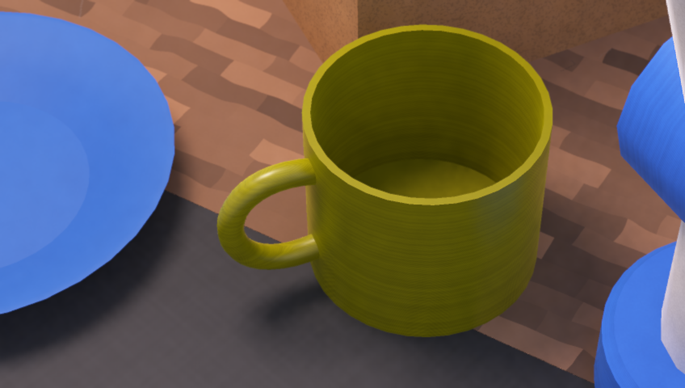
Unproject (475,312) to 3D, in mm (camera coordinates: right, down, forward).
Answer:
(50, 44, 608)

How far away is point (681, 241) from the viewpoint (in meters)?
0.533

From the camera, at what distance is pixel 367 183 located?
660mm

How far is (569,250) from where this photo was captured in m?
0.640

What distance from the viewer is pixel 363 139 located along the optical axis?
0.649m

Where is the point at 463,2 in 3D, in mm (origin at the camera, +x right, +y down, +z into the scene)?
(50, -79, 665)

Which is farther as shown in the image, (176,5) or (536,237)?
(176,5)

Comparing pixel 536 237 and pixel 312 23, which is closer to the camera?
pixel 536 237

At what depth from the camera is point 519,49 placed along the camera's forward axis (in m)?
0.702

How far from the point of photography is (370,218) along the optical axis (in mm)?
569

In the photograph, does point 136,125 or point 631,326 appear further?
point 136,125

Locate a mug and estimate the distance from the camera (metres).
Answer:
(413, 145), 0.661 metres

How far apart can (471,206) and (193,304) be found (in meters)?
0.127

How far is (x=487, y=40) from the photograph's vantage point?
1.998ft

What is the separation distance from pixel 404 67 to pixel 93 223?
0.137 meters

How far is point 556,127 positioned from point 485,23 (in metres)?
0.053

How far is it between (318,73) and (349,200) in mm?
56

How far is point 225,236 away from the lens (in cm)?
59.0
